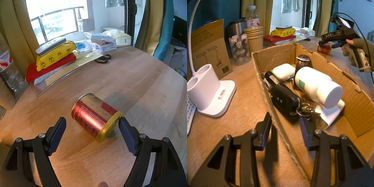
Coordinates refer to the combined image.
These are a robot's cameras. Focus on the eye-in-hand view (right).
- camera-to-white bottle at 316,85 distance (mm): 106
- point 339,89 camera distance (mm): 94
- extra depth of the desk at 239,92 over the black car key fob at 285,100 (mm): 67
- point 354,134 camera depth (mm): 105
- the white earbud case at 283,72 minus point 327,102 depth (mm): 95
- the white bottle at 316,85 distance from the white earbud case at 283,72 (mm): 102
- point 299,53 camera depth (mm): 216
- point 331,117/point 284,45 farther from lens: point 284,45
